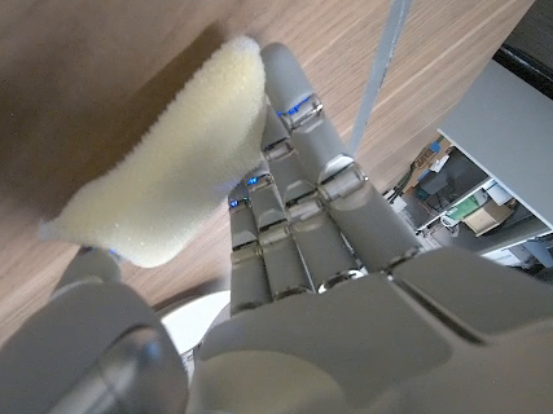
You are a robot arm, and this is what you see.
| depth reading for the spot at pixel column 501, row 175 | 1.53 meters. |
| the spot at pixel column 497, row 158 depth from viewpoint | 1.56 meters. |
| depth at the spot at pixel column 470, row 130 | 1.61 meters. |
